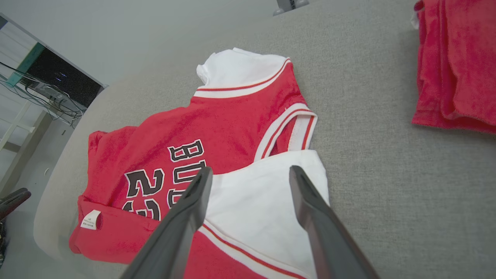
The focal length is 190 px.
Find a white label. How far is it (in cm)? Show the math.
Location: (90, 219)
Opposite edges: (88, 228), (93, 210)
Size in the image = sqrt((93 - 88)^2 + (228 - 210)^2) = 19 px
Actual size: about 2.8 cm
Distance from the camera = focal length * actual size / size in the image = 190 * 2.8 / 19 = 28.0 cm
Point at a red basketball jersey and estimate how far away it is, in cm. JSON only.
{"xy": [233, 120], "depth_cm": 24.0}
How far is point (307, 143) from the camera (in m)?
0.193
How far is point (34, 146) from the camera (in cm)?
168.6
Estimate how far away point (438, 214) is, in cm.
13.2
